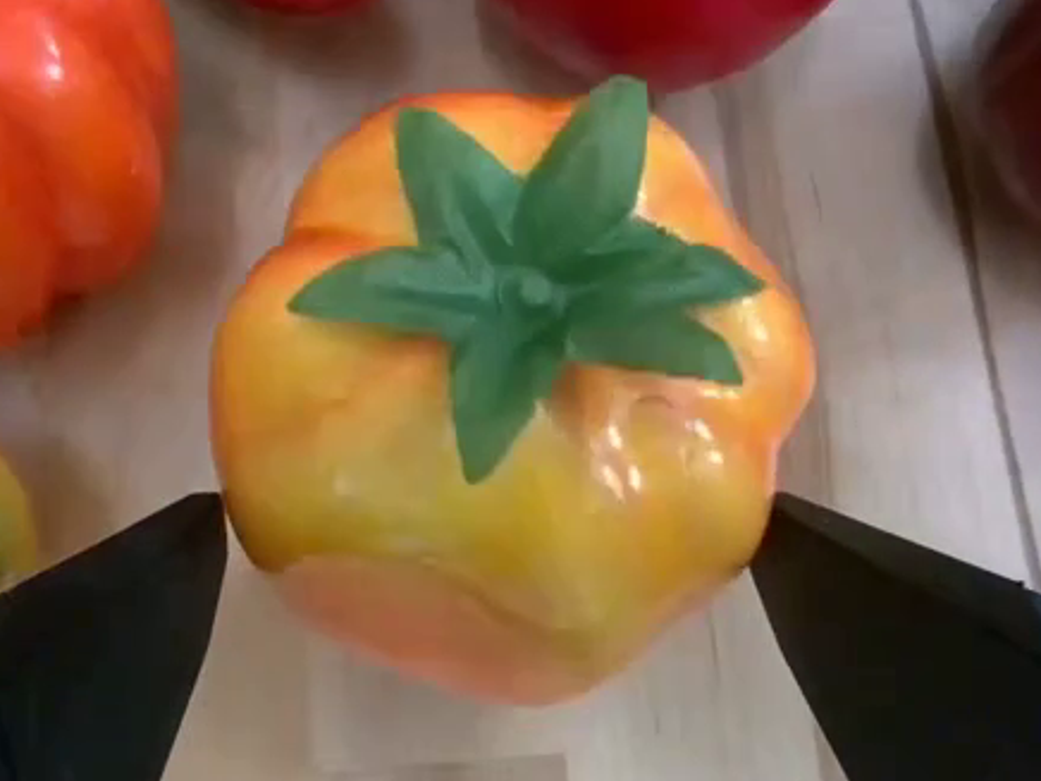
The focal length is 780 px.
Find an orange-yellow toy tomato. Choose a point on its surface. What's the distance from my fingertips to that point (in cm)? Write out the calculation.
Where the fingertips would meet: at (508, 535), depth ≈ 10.9 cm
Orange-yellow toy tomato: at (514, 352), depth ≈ 7.7 cm
Ahead = object depth − fingertip depth = 7.7 − 10.9 = -3.2 cm
Right of the fingertips ≈ -0.3 cm
Down from the fingertips ≈ -2.4 cm
Total distance = √(ahead² + right² + down²) = √((-3.2)² + (-0.3)² + (-2.4)²) = 4.0 cm
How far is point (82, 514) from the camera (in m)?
0.14
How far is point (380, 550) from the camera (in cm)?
8.2
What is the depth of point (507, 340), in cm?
7.7
